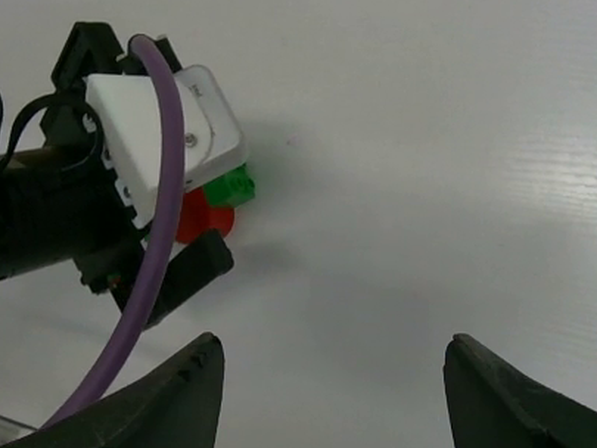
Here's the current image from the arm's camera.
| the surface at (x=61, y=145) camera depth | 290 mm. |
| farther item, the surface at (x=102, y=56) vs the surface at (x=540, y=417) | The surface at (x=102, y=56). |
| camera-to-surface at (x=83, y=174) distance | 278 mm. |
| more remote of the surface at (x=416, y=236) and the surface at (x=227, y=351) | The surface at (x=227, y=351). |
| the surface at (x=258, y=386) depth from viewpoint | 407 mm. |
